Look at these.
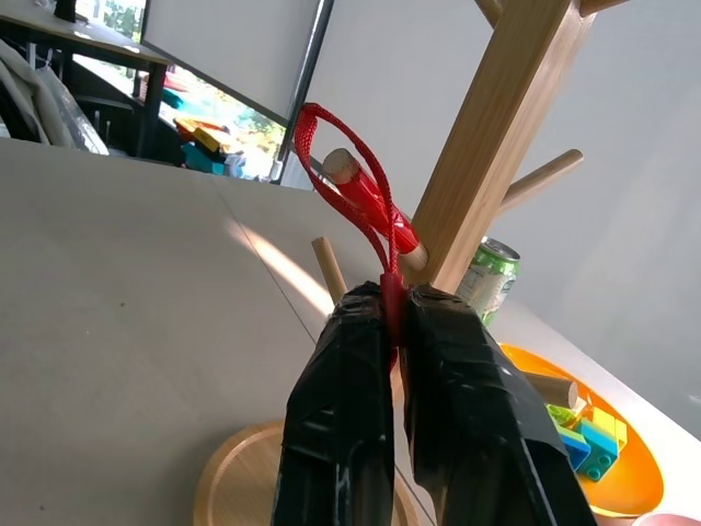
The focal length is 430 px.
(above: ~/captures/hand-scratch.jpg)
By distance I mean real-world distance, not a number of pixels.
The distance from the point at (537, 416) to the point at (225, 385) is 261 mm.
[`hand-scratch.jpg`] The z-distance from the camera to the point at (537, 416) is 60 mm.
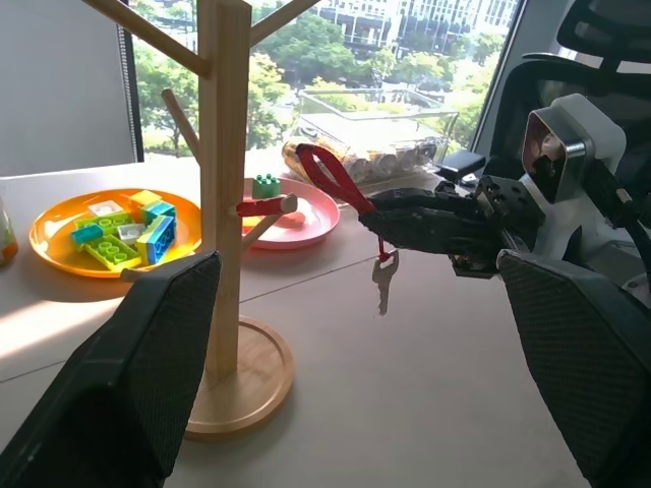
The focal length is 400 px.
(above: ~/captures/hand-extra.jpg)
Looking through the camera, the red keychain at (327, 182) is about 209 mm away.
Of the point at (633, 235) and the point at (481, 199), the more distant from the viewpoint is the point at (481, 199).
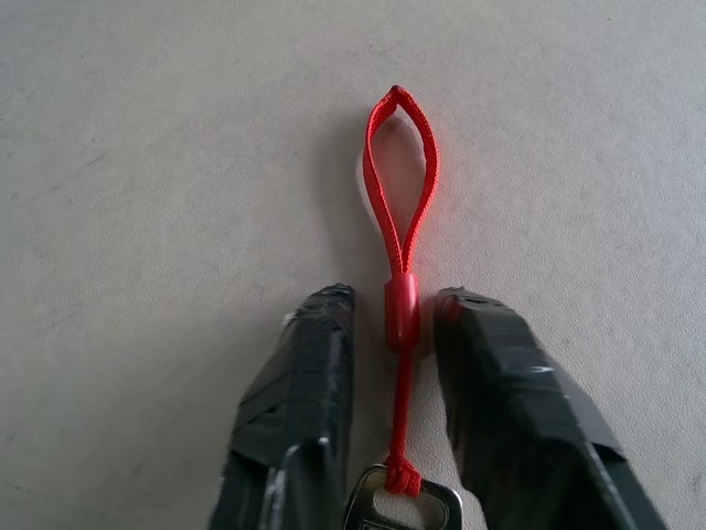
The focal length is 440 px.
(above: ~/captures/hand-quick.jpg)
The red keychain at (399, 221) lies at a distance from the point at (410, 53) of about 57 mm.
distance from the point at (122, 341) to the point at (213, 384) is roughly 25 mm
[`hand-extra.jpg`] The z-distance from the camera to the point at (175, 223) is 503 mm.
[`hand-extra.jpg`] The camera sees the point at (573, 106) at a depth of 213 mm.
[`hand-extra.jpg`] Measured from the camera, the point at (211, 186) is 239 mm away.
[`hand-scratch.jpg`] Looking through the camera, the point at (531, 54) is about 130 mm away.
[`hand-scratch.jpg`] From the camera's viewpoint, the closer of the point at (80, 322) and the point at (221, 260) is the point at (80, 322).
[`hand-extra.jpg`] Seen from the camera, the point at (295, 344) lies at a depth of 394 mm.
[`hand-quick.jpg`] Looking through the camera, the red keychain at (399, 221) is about 112 mm away.
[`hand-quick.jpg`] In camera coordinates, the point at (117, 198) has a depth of 116 mm.
